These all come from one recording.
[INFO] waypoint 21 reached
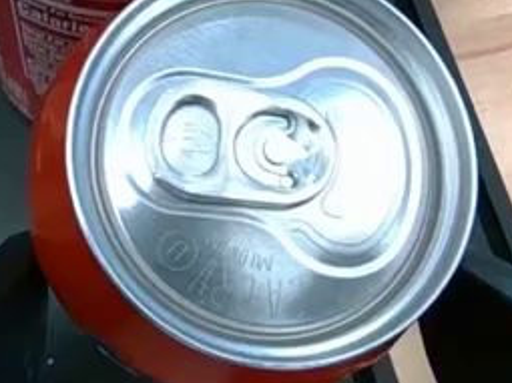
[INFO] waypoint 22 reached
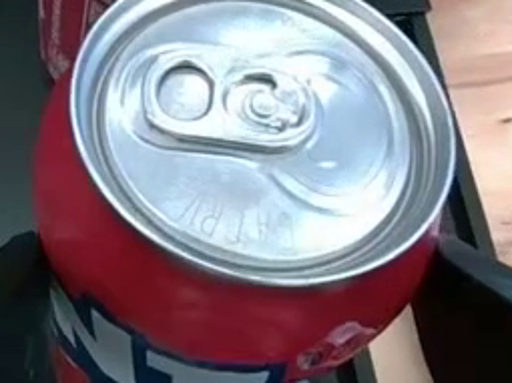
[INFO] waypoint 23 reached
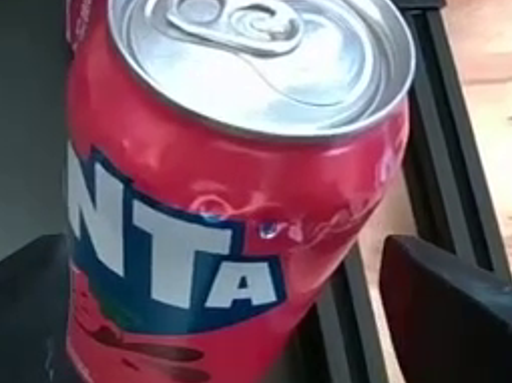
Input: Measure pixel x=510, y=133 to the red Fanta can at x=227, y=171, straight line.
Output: 21.0 cm
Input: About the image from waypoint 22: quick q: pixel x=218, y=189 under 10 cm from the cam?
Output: yes
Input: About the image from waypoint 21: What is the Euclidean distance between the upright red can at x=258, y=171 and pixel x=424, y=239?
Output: 2.3 cm
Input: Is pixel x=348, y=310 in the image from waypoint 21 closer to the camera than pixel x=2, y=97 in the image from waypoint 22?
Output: yes
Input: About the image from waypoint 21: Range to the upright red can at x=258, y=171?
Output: 8.2 cm
